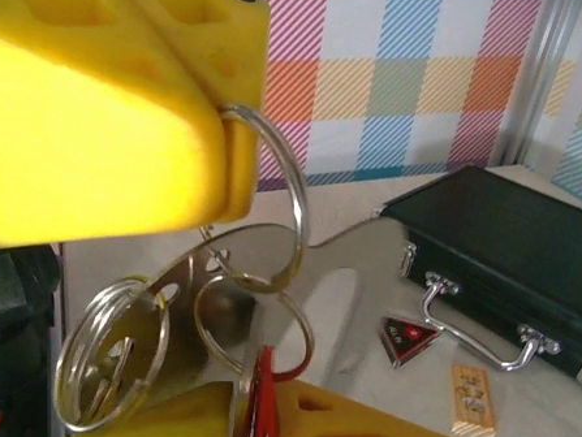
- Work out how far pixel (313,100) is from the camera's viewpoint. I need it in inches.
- Its depth is about 28.4 inches.
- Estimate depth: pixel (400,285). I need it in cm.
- It's about 54.9 centimeters away.
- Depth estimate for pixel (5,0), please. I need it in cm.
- 6.0 centimeters, roughly.
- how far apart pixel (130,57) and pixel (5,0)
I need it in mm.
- ~18 millimeters
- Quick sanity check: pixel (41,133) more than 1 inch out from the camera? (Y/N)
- Y
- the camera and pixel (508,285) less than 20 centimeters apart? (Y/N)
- N
